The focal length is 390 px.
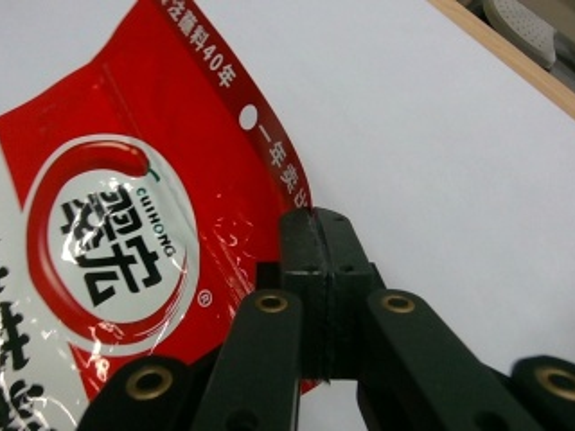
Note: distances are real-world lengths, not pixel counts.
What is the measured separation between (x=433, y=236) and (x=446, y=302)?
3.7 centimetres

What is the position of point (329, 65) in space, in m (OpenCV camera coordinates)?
(0.028, -0.099, 0.258)

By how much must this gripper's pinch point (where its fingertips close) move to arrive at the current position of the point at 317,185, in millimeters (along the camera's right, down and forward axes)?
(10, -22, 91)

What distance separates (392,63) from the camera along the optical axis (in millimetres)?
281

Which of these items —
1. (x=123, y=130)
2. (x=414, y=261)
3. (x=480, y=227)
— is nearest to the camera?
(x=123, y=130)

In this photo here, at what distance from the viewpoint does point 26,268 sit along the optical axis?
0.456ft

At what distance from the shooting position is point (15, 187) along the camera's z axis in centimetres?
15.3

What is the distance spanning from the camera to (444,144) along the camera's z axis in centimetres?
25.1

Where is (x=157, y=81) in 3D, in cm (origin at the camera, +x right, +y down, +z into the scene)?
(-5.9, -6.1, 17.5)

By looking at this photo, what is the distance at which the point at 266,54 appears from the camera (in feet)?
0.805

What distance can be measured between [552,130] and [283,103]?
214 mm

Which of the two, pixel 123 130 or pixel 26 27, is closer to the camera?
pixel 123 130

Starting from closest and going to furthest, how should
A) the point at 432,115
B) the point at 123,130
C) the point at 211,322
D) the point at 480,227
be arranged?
1. the point at 211,322
2. the point at 123,130
3. the point at 480,227
4. the point at 432,115

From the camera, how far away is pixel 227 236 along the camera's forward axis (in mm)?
160

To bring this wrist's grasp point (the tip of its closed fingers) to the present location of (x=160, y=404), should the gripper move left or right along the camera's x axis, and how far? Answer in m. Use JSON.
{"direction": "left", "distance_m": 0.022}

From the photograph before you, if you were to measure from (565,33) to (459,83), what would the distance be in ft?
3.788

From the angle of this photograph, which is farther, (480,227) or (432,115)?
(432,115)

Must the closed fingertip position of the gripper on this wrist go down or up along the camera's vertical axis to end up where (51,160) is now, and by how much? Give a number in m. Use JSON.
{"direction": "up", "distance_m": 0.030}

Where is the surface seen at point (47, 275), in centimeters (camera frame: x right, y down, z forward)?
(-8.8, 2.2, 14.0)

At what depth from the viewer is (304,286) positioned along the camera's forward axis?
0.080 metres

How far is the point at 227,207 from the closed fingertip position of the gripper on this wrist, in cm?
5.9

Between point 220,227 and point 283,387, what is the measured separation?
11.5cm

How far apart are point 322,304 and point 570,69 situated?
213.0 cm

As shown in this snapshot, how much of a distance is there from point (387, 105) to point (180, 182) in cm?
15.2

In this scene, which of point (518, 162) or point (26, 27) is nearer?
point (26, 27)

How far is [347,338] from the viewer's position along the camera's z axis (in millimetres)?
80

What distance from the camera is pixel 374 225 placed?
202 mm
